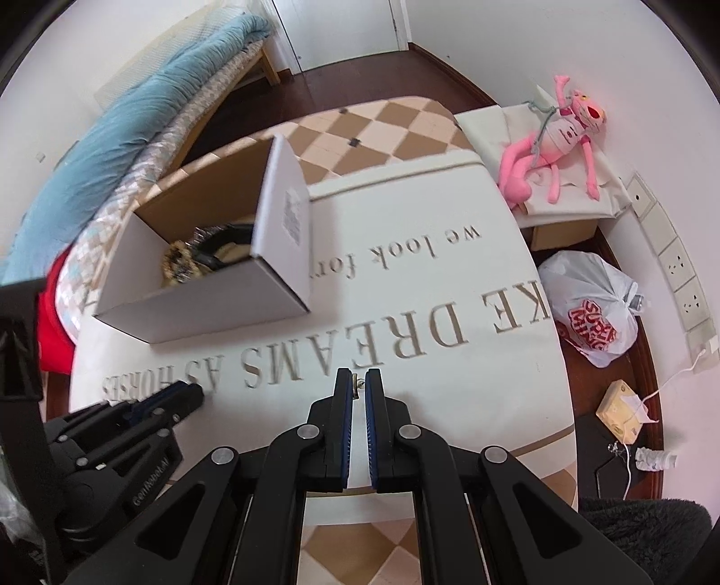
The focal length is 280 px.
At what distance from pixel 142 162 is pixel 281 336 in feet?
2.13

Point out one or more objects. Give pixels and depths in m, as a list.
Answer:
- pink plush toy [558,140]: 0.439 m
- plastic bag [594,306]: 0.387 m
- box [203,306]: 0.159 m

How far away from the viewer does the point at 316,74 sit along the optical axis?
1469mm

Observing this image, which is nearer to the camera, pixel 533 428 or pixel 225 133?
pixel 533 428

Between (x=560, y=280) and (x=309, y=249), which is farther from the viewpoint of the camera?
(x=560, y=280)

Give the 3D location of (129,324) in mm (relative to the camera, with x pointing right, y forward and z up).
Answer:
(-185, 169, -15)

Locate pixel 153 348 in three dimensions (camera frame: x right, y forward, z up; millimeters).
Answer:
(-194, 210, -40)

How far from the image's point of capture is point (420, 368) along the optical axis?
158 millimetres

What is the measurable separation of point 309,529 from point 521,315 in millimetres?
191

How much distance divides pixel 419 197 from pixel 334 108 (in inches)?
51.84

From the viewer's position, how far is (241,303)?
6.39 inches

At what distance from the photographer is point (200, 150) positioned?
1.30 metres

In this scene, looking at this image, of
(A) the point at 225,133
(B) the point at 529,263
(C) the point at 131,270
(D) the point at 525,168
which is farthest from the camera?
(A) the point at 225,133

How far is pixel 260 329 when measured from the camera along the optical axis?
0.629 feet

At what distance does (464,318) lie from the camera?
16.4cm

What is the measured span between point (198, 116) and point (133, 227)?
2.416 ft

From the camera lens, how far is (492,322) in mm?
159

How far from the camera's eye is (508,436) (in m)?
0.13
